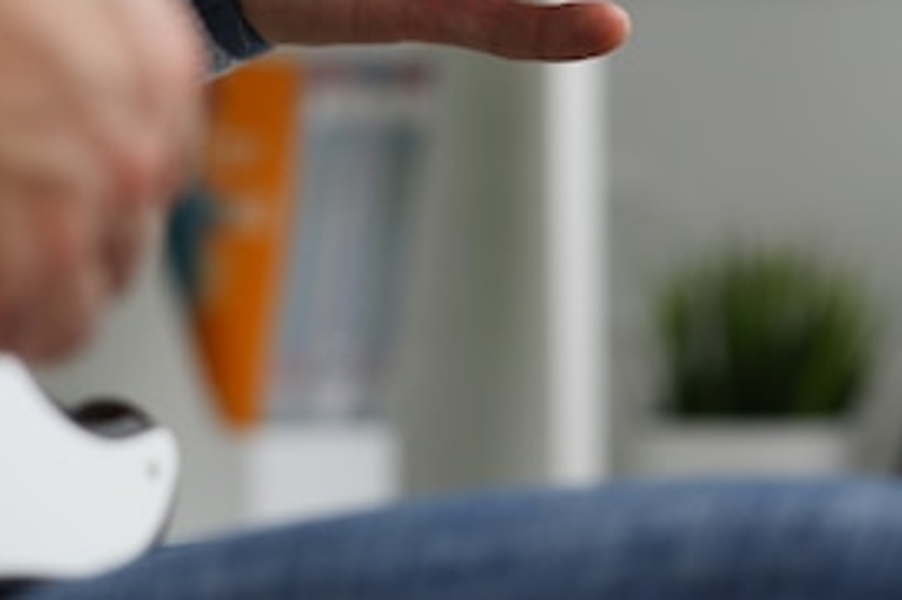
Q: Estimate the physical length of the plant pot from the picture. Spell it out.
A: Nine centimetres
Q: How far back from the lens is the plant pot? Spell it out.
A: One hundred seventy-two centimetres
